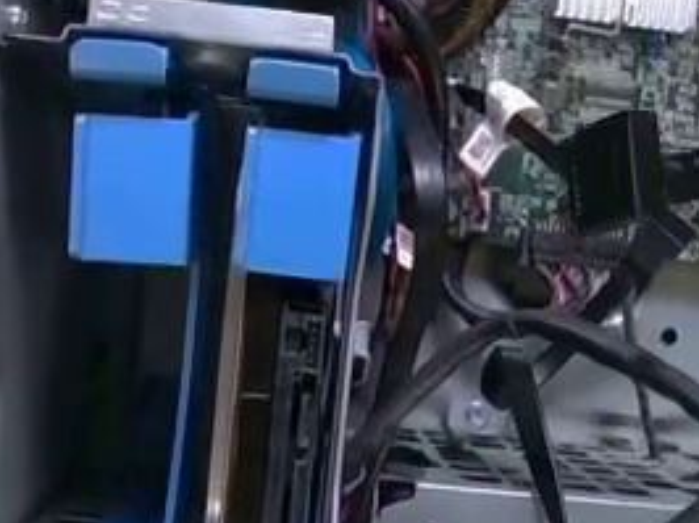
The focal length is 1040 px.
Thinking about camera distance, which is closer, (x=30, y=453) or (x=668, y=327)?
(x=30, y=453)

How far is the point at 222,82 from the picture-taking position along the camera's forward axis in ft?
0.640

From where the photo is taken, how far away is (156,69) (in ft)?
0.601

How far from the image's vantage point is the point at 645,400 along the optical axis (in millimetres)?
329

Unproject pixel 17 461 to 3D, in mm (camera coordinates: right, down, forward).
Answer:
(-76, 46, 233)

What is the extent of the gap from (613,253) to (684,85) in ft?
0.192

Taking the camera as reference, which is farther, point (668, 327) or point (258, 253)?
point (668, 327)

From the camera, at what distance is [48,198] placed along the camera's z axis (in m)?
0.237

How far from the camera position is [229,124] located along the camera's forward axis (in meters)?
0.197

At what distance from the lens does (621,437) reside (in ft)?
1.090

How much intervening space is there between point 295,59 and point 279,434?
0.069 m

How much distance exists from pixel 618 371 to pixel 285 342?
172 mm

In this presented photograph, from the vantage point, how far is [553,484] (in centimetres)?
24.7

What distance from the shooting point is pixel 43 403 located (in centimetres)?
25.4

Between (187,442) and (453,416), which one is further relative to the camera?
(453,416)

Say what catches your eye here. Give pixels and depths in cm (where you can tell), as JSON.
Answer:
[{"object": "drive cage", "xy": [6, 348], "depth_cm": 21.5}, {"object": "black disk wire", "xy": [697, 406]}]

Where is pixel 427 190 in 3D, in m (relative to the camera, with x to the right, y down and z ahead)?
(0.017, -0.015, 0.226)

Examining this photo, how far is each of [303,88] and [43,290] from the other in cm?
9.2
